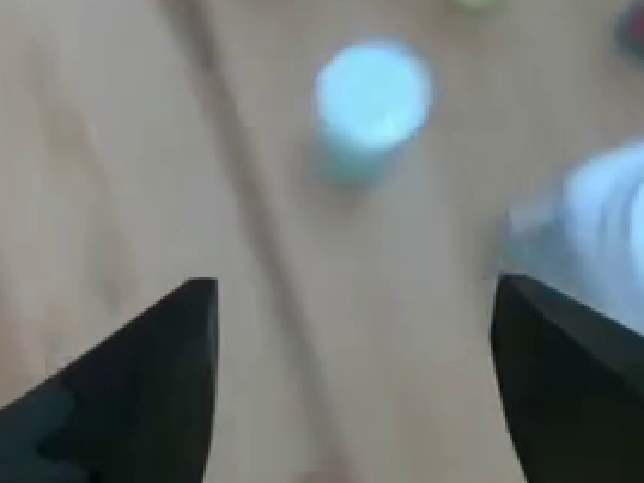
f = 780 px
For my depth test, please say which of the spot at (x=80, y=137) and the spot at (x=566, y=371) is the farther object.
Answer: the spot at (x=80, y=137)
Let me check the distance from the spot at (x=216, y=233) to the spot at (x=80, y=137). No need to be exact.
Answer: approx. 63 millimetres
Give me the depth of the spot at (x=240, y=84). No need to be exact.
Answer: approx. 243 millimetres
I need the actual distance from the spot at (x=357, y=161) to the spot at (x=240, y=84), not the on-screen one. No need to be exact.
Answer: approx. 63 millimetres
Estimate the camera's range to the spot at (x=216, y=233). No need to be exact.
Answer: approx. 282 millimetres
